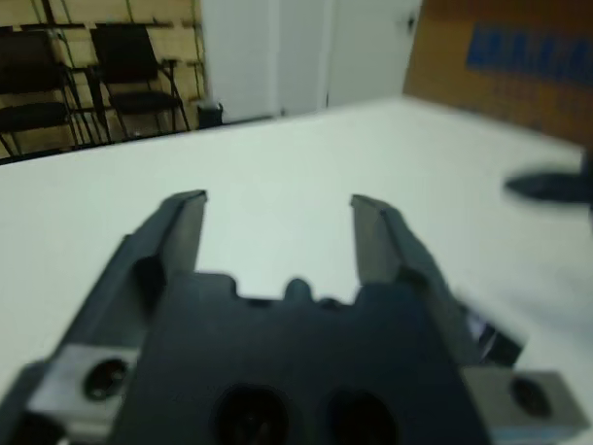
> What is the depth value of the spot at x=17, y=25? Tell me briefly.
Roughly 154.9 centimetres.
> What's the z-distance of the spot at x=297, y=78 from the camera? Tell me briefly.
259.4 centimetres from the camera.
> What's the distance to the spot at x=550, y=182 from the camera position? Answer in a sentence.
I'd estimate 18.6 centimetres.
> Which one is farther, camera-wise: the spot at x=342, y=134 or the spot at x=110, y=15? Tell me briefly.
Farther: the spot at x=110, y=15
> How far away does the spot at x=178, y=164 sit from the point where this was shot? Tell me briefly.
About 45.6 centimetres.
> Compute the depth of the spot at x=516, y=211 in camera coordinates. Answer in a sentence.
The camera is 40.5 centimetres from the spot at x=516, y=211.
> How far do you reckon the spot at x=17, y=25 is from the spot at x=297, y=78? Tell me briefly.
Around 198.4 centimetres.
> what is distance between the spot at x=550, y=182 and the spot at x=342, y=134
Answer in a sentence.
It's about 48.8 centimetres.
